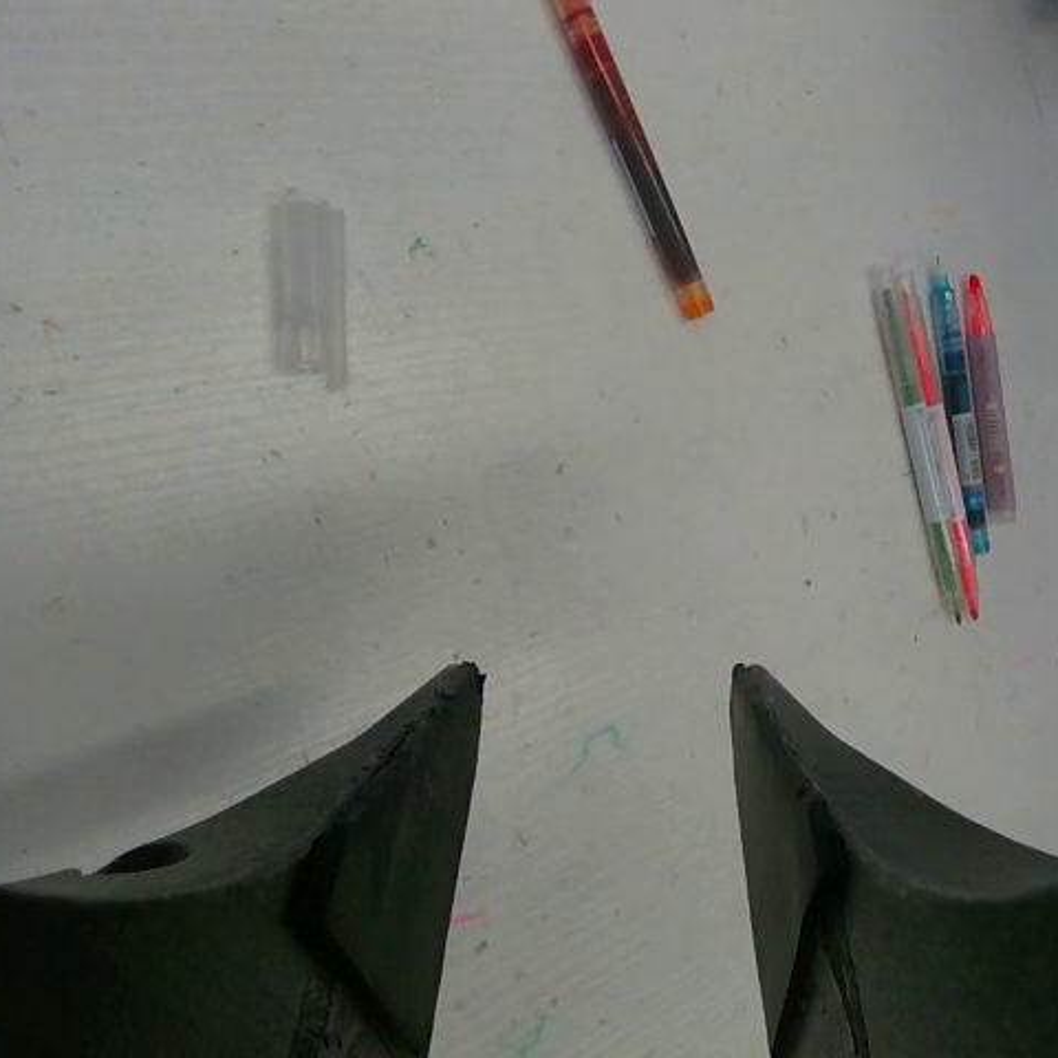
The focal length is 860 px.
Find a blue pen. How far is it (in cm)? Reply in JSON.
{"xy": [944, 298], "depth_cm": 34.5}
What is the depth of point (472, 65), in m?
0.231
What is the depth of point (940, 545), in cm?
34.7
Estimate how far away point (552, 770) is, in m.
0.246
